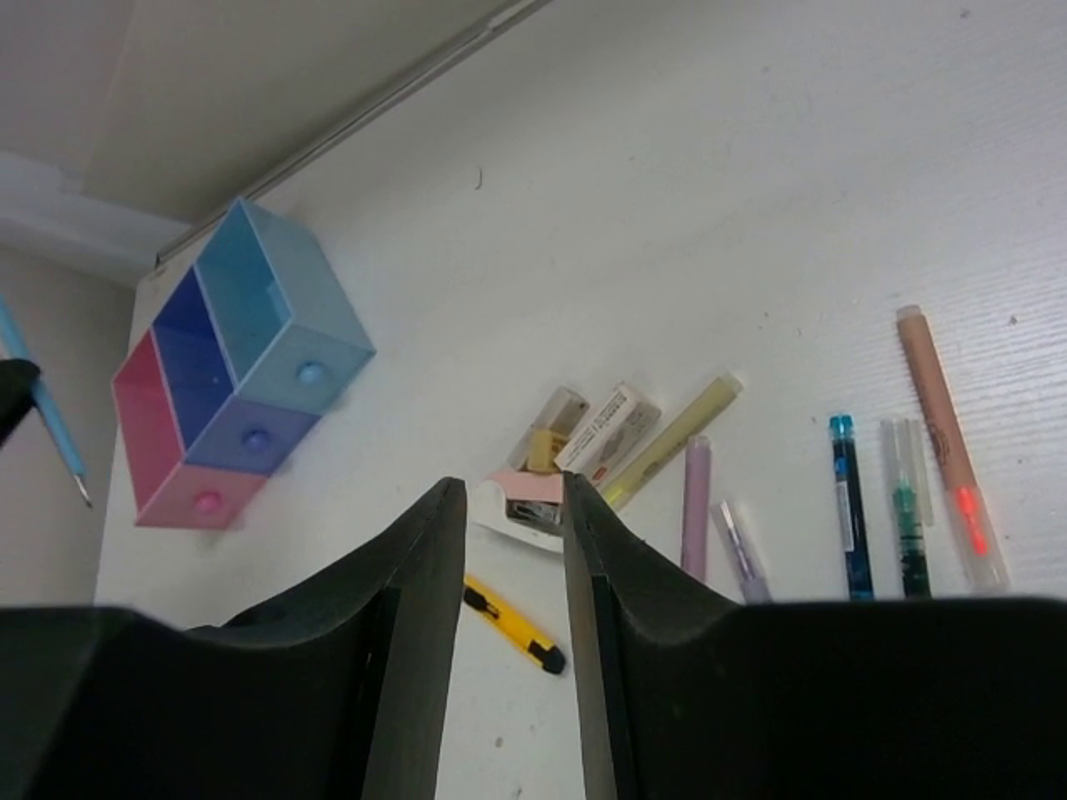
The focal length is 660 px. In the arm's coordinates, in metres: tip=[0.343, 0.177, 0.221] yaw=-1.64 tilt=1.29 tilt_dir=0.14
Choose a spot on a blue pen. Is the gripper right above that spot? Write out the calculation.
Blue pen: at (846, 470)
Spot straight below the gripper: (779, 563)
Offset right in the image ≈ 0.036 m
Offset up in the image ≈ 0.036 m
Image right, in the arm's axes = (cos(yaw), sin(yaw)) = (cos(-1.64), sin(-1.64)) = (-0.069, -0.998)
Image up, in the arm's axes = (-sin(yaw), cos(yaw)) = (0.998, -0.069)
Move = offset right × image right + offset up × image up = 0.036 × (-0.069, -0.998) + 0.036 × (0.998, -0.069) = (0.033, -0.038) m
Goal = tip + move = (0.343, 0.177) + (0.033, -0.038) = (0.376, 0.139) m
Length of the move = √(0.033² + (-0.038)²) = 0.050 m
Lined up (within 0.02 m)? 0.050 ≥ 0.02, so no
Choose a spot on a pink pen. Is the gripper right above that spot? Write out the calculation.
Pink pen: at (697, 450)
Spot straight below the gripper: (779, 563)
Offset right in the image ≈ -0.031 m
Offset up in the image ≈ 0.056 m
Image right, in the arm's axes = (cos(yaw), sin(yaw)) = (cos(-1.64), sin(-1.64)) = (-0.069, -0.998)
Image up, in the arm's axes = (-sin(yaw), cos(yaw)) = (0.998, -0.069)
Move = offset right × image right + offset up × image up = -0.031 × (-0.069, -0.998) + 0.056 × (0.998, -0.069) = (0.058, 0.027) m
Goal = tip + move = (0.343, 0.177) + (0.058, 0.027) = (0.401, 0.204) m
Length of the move = √(0.058² + 0.027²) = 0.064 m
Lined up (within 0.02 m)? 0.064 ≥ 0.02, so no
